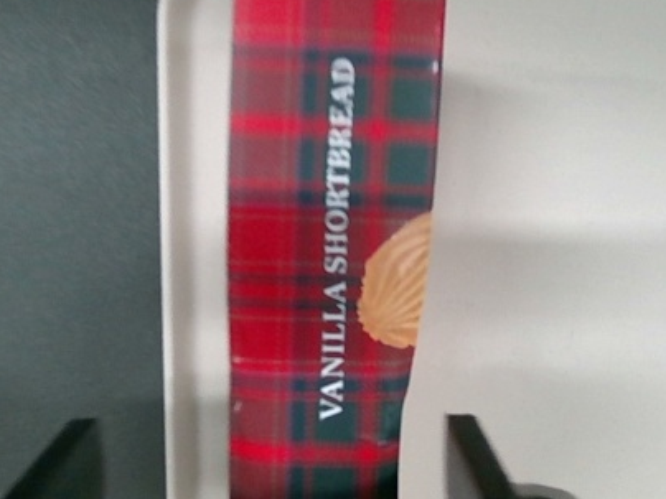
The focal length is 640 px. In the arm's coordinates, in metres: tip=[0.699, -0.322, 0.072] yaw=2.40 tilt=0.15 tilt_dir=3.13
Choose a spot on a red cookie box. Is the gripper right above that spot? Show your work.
Red cookie box: pixel (320, 262)
Where the gripper would land: (268, 425)
Gap right in the picture ≈ 0.008 m
Gap up in the picture ≈ 0.047 m
Picture right, in the arm's axes = (cos(yaw), sin(yaw)) = (cos(2.40), sin(2.40)) = (-0.737, 0.675)
Picture up, in the arm's axes = (-sin(yaw), cos(yaw)) = (-0.675, -0.737)
Move = gap right × picture right + gap up × picture up = 0.008 × (-0.737, 0.675) + 0.047 × (-0.675, -0.737) = (-0.038, -0.029) m
Goal = tip + move = (0.699, -0.322) + (-0.038, -0.029) = (0.661, -0.351) m
Distance to move = √((-0.038)² + (-0.029)²) = 0.048 m
Lined up (within 0.02 m)? 0.048 ≥ 0.02, so no
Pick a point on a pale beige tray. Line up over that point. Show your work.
Pale beige tray: pixel (642, 231)
Where the gripper would land: (268, 425)
Gap right in the picture ≈ 0.143 m
Gap up in the picture ≈ 0.043 m
Picture right, in the arm's axes = (cos(yaw), sin(yaw)) = (cos(2.40), sin(2.40)) = (-0.737, 0.675)
Picture up, in the arm's axes = (-sin(yaw), cos(yaw)) = (-0.675, -0.737)
Move = gap right × picture right + gap up × picture up = 0.143 × (-0.737, 0.675) + 0.043 × (-0.675, -0.737) = (-0.134, 0.065) m
Goal = tip + move = (0.699, -0.322) + (-0.134, 0.065) = (0.565, -0.257) m
Distance to move = √((-0.134)² + 0.065²) = 0.149 m
Already lined up (within 0.02 m)? 0.149 ≥ 0.02, so no
